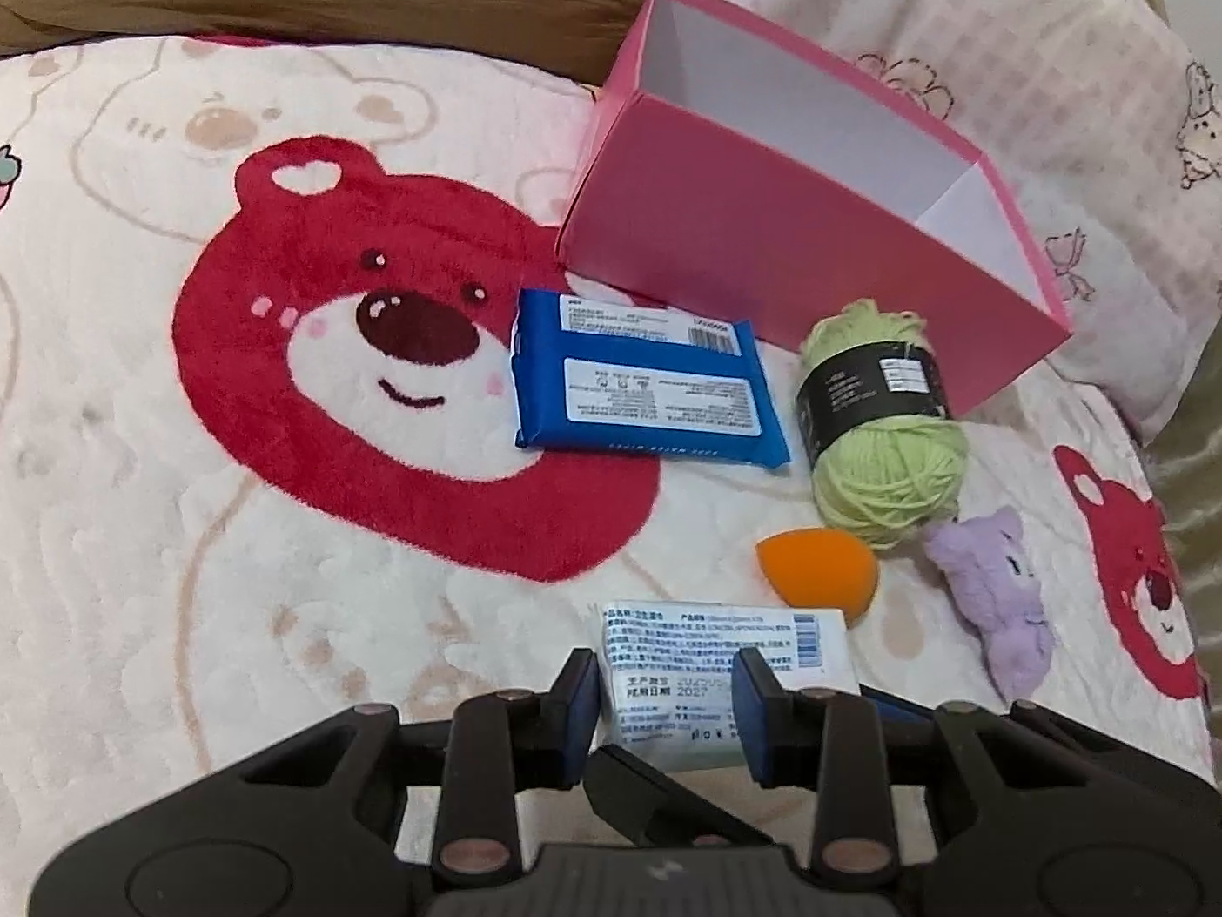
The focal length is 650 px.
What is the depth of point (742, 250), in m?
0.295
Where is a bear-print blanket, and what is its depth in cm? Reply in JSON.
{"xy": [251, 499], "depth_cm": 19.0}
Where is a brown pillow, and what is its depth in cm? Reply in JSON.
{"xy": [565, 27], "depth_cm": 35.1}
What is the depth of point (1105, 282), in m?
0.466
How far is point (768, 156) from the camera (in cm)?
24.5
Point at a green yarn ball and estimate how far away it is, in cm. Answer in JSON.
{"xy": [894, 475], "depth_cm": 26.8}
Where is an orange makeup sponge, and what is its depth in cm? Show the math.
Location: (811, 565)
Edge pixels: (756, 551), (876, 585)
Span in the image = sqrt((876 - 756)^2 + (585 - 551)^2) = 125 px
Actual span: about 5.3 cm
Depth = focal length * actual span / span in the image = 650 * 5.3 / 125 = 27.6 cm
